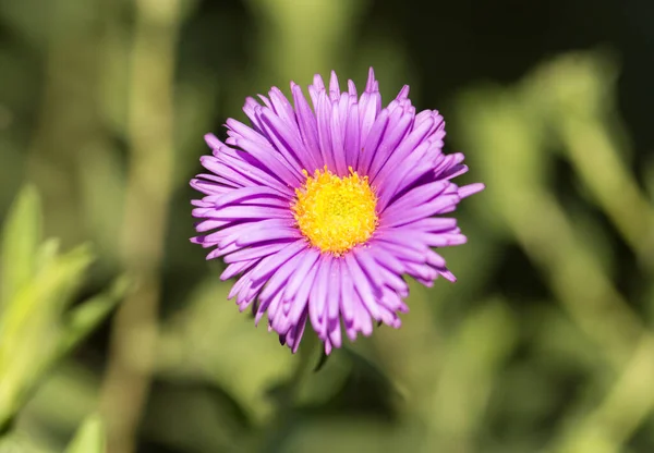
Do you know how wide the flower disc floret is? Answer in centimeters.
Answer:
1.0
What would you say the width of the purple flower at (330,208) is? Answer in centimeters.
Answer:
3.0
